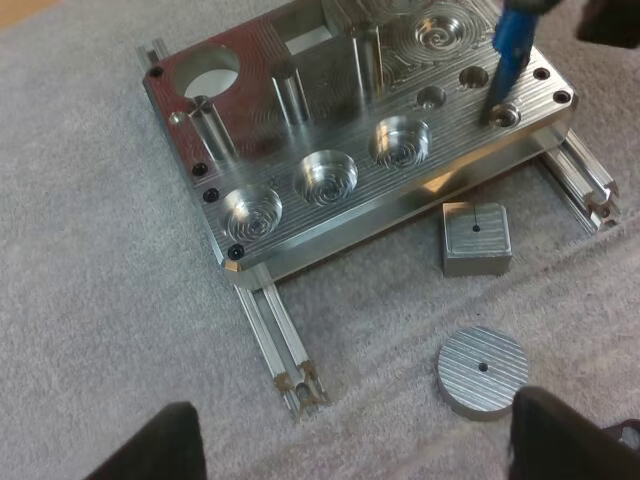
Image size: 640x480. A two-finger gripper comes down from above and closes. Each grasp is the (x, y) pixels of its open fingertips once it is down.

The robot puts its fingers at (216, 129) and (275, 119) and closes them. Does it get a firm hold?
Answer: No

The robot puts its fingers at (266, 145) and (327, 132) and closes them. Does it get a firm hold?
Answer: No

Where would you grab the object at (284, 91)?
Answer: [[264, 111], [322, 94]]

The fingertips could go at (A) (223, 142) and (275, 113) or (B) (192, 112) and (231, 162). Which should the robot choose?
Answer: B

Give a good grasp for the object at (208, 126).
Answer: [[188, 149], [242, 123]]

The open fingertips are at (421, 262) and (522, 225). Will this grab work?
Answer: Yes

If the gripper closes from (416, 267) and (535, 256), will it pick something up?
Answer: Yes

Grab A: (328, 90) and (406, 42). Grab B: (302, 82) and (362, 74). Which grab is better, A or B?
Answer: A

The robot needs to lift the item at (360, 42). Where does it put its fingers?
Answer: [[337, 70], [398, 61]]

